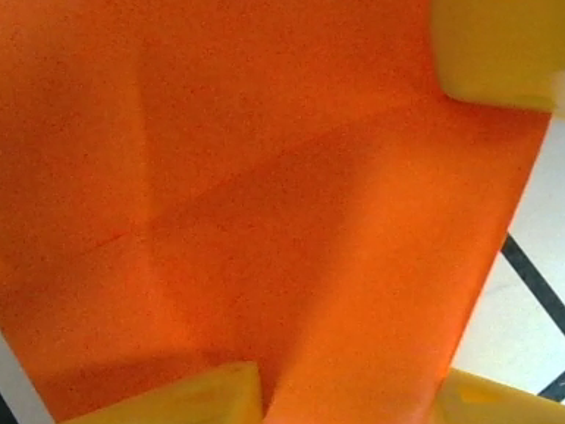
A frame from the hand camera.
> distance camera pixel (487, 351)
116 mm
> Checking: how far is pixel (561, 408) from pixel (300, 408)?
45 mm
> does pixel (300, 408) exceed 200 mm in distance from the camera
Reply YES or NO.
NO
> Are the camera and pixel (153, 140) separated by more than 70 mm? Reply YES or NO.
YES
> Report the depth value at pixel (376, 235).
105 mm
